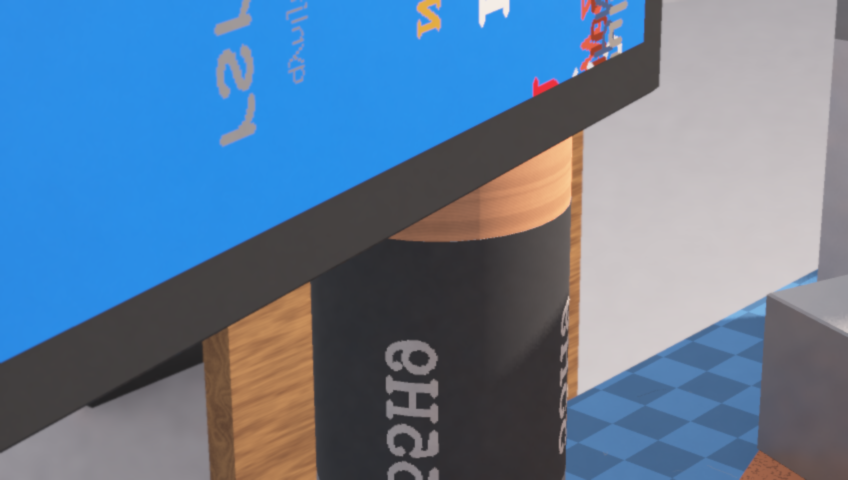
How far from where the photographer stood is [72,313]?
21.9cm

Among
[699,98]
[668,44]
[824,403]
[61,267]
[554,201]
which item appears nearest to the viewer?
[61,267]

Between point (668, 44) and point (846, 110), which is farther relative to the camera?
point (668, 44)

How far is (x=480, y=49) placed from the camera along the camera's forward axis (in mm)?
292

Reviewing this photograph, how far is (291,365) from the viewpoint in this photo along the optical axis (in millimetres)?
1672

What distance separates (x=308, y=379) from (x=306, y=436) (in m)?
0.057

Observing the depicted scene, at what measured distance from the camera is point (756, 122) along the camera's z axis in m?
3.304

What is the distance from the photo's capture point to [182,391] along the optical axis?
2261 millimetres

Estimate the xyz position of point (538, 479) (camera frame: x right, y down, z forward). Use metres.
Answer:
(0.026, 0.053, 0.409)

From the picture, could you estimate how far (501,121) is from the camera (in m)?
0.303

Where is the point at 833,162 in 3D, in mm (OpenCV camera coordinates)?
(122, -23, 544)

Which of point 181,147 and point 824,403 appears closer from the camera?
point 181,147

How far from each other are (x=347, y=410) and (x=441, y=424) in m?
0.022

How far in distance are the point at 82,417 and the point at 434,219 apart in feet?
6.158

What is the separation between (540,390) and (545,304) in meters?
0.020

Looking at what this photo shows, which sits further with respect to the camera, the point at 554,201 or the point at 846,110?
the point at 846,110

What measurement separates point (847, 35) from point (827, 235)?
62 millimetres

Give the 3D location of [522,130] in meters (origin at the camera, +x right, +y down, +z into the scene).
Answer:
(0.017, -0.019, 0.310)

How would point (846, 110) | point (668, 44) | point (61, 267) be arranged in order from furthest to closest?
point (668, 44), point (846, 110), point (61, 267)

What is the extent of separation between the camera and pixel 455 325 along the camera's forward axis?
385 millimetres

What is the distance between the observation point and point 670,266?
8.669 feet

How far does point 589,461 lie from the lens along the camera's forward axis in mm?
512

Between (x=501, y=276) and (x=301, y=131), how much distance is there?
5.40 inches
